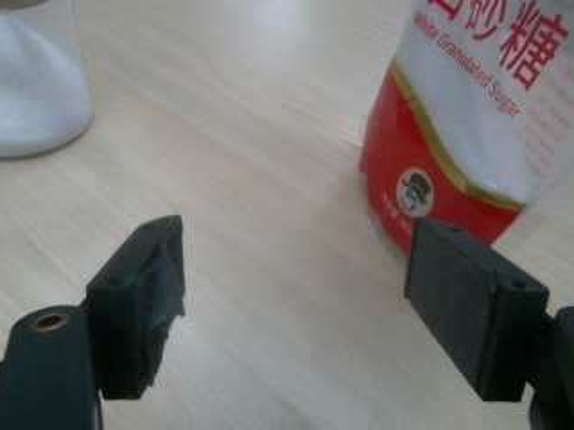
Compared with pixel <130, 330>, is the red-and-white sugar bag located at <499, 115> closer to the camera? -> No
How far is the red-and-white sugar bag located at <499, 115> located from pixel <278, 203>? -> 10.9 centimetres
In terms of depth, which comes first from the camera: pixel <260, 346> or pixel <278, 203>? -> Pixel <260, 346>
From this vantage point, how far off is pixel <43, 120>? -> 19.3 centimetres
